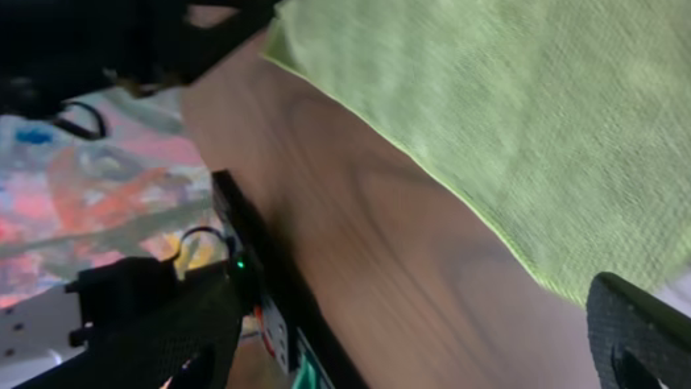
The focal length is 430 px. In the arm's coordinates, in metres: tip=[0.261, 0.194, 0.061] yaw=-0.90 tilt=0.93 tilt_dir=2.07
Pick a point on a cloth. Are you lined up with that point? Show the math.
Cloth: pixel (579, 54)
Spot straight below the gripper: (598, 216)
Error right in the picture ≈ -0.013 m
Error up in the picture ≈ 0.051 m
Picture right, in the arm's axes = (cos(yaw), sin(yaw)) = (cos(-0.90), sin(-0.90)) = (0.622, -0.783)
Picture up, in the arm's axes = (-sin(yaw), cos(yaw)) = (0.783, 0.622)
Move = error right × picture right + error up × picture up = -0.013 × (0.622, -0.783) + 0.051 × (0.783, 0.622) = (0.032, 0.042) m
Goal = tip + move = (0.261, 0.194) + (0.032, 0.042) = (0.293, 0.236) m
Distance to move = √(0.032² + 0.042²) = 0.053 m
Lined up (within 0.02 m)? 0.053 ≥ 0.02, so no
